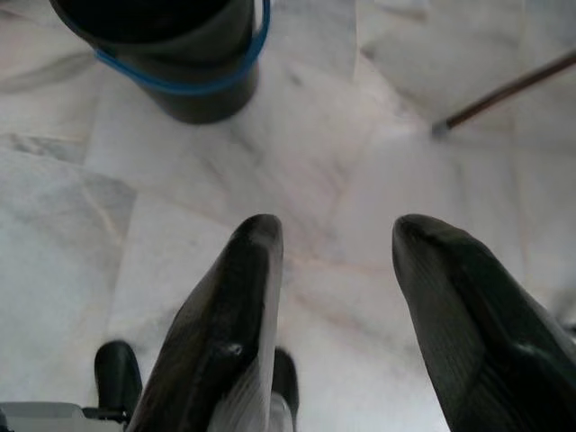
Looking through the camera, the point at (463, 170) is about 72.4cm away.
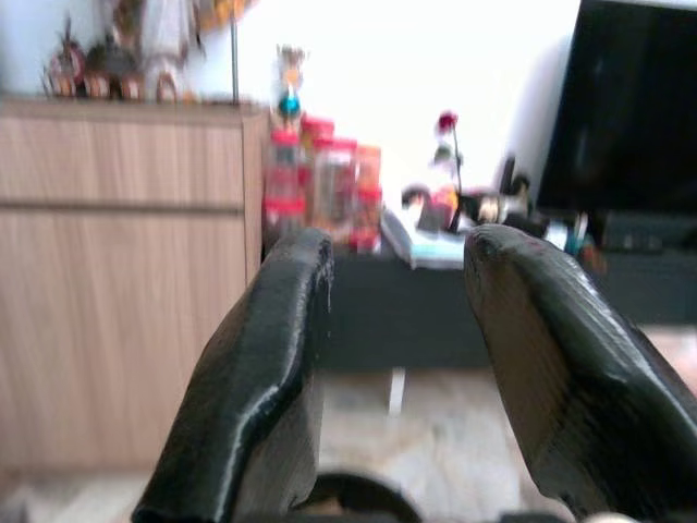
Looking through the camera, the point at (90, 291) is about 87.9cm away.
